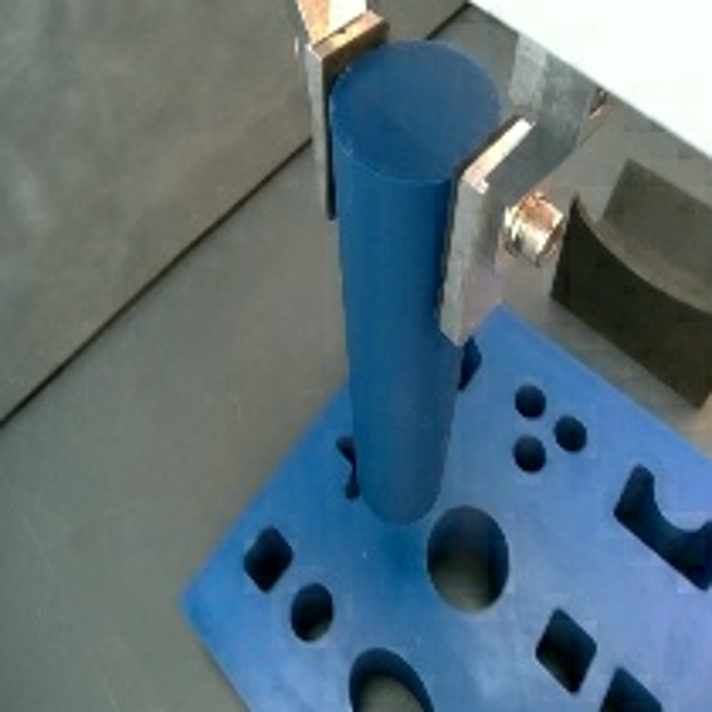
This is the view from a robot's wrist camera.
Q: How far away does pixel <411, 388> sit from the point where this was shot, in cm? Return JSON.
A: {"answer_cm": 16.7}
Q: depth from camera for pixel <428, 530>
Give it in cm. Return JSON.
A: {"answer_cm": 28.3}
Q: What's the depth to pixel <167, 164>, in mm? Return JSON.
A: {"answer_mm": 450}
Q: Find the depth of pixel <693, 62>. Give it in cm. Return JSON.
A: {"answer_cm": 6.2}
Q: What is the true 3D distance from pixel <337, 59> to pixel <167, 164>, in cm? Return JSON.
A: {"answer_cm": 35.7}
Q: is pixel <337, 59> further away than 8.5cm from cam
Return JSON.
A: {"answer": true}
